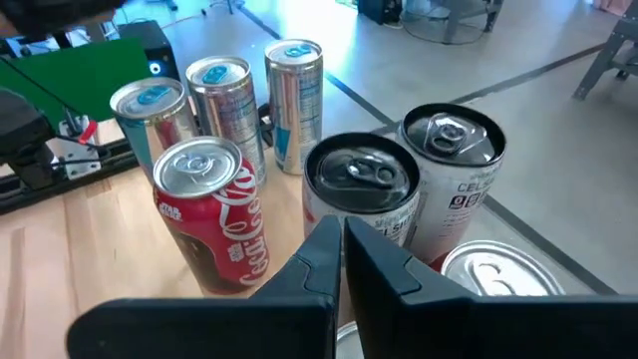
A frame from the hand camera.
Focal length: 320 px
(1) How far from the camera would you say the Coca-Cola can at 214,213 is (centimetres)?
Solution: Estimated at 19.2 cm.
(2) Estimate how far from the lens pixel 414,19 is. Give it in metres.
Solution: Pixel 414,19 sits about 3.410 m away.
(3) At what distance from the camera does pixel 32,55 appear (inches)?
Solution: It's about 47.7 in away.
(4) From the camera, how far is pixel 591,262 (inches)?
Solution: It's about 54.8 in away.
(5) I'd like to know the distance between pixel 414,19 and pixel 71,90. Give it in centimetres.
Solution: Around 320.3 cm.
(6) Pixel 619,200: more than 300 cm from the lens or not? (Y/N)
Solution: N
